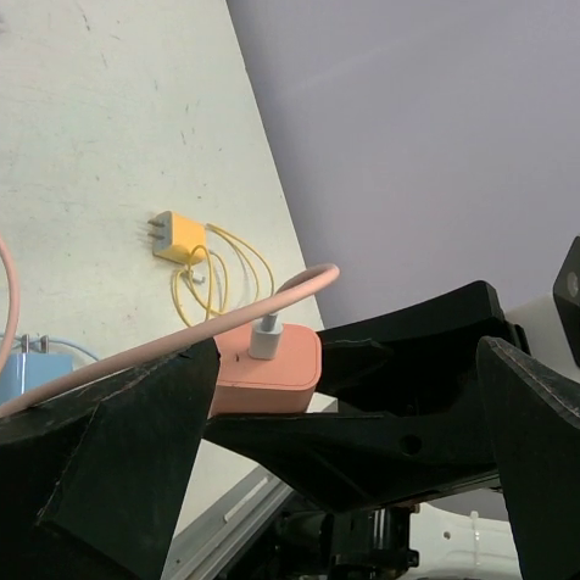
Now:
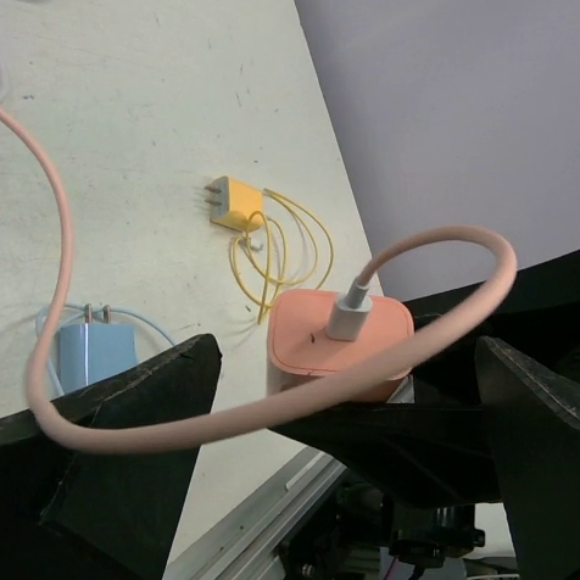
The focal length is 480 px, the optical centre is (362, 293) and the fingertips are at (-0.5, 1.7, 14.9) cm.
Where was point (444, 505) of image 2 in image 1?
[365, 511]
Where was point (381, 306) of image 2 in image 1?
[293, 330]
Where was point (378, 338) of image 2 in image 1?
[291, 357]
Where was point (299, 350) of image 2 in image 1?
[225, 367]
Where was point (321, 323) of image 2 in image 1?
[243, 345]
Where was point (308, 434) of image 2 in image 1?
[240, 447]
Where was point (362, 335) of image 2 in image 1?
[278, 355]
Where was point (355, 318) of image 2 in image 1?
[271, 340]
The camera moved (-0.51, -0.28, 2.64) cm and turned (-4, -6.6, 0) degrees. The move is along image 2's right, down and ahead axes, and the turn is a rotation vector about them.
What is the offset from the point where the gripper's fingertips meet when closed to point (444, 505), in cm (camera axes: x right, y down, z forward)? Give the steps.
Same point in image 1: (365, 511)
Lens distortion: small
Corrected for the turn = (365, 511) rotated by (4, 6.6, 0) degrees = (420, 473)
Parallax in y = 473 - 505 = -32 px
Pixels from centre = 473 - 293 = 180 px
Depth = (focal length * move down - pixels from centre * move ahead) / parallax = (480 * (-0.28) - 180 * 2.64) / (-32) = (-134.4 - 475.2) / (-32) = -609.6 / (-32) = 19.1 cm
Right of the camera = (x - centre x) * depth / focal length = (444 - 362) * 19.1 / 480 = 3.3 cm
Down from the camera = (y - centre y) * depth / focal length = (505 - 293) * 19.1 / 480 = 8.4 cm
From the fingertips = (right, down, depth) - fingertips = (3.3, 8.4, 19.1) - (-0.5, 1.7, 14.9) = (3.8, 6.7, 4.2) cm
Is that point where the fingertips would close? no
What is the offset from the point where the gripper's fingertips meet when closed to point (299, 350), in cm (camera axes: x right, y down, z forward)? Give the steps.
Same point in image 1: (225, 367)
Lens distortion: small
Corrected for the turn = (225, 367) rotated by (4, 6.6, 0) degrees = (284, 332)
Parallax in y = 332 - 350 = -18 px
Pixels from centre = 332 - 293 = 39 px
Depth = (focal length * move down - pixels from centre * move ahead) / parallax = (480 * (-0.28) - 39 * 2.64) / (-18) = (-134.4 - 102.96) / (-18) = -237.36 / (-18) = 13.2 cm
Right of the camera = (x - centre x) * depth / focal length = (299 - 362) * 13.2 / 480 = -1.7 cm
Down from the camera = (y - centre y) * depth / focal length = (350 - 293) * 13.2 / 480 = 1.6 cm
From the fingertips = (right, down, depth) - fingertips = (-1.7, 1.6, 13.2) - (-0.5, 1.7, 14.9) = (-1.2, -0.1, -1.7) cm
Is that point where the fingertips would close? maybe
